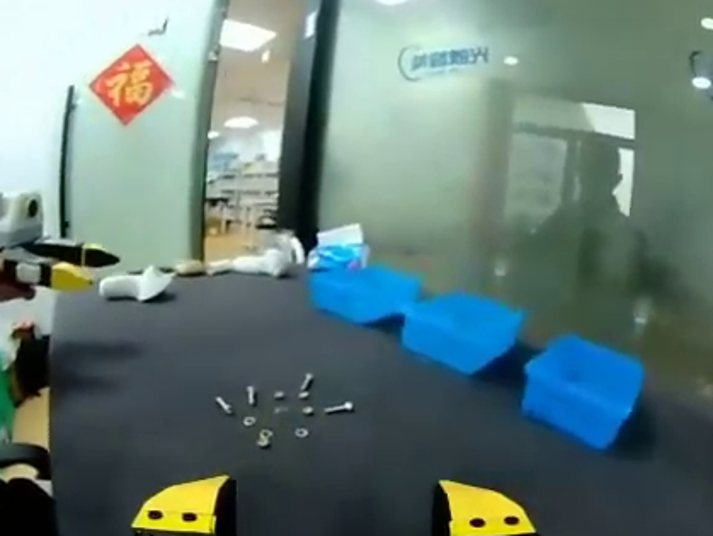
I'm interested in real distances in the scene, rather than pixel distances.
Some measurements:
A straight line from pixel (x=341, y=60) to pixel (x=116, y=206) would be 130 centimetres long.
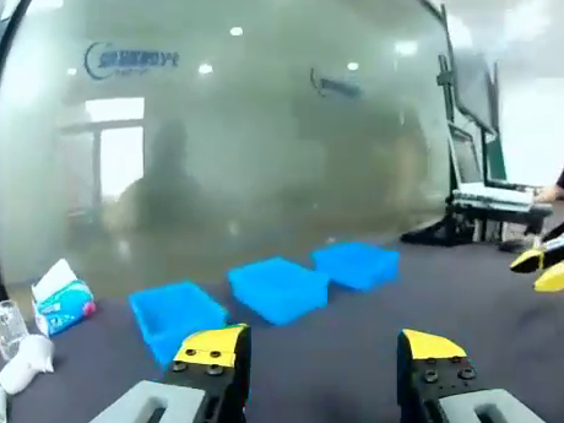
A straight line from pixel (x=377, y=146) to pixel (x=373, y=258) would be 53 centimetres long.
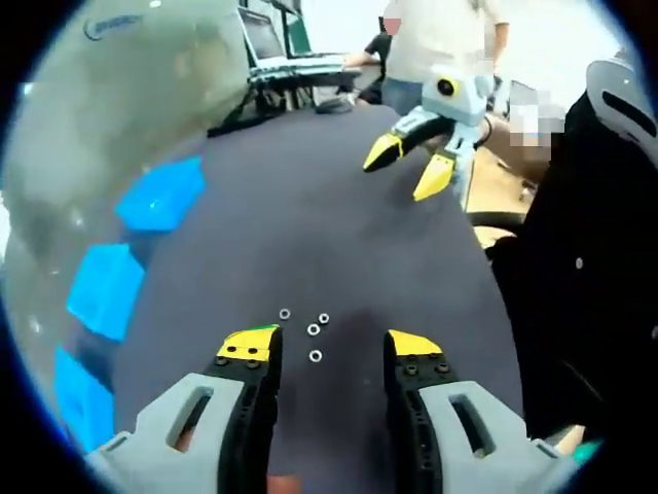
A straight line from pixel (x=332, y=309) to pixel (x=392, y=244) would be 9 centimetres long.
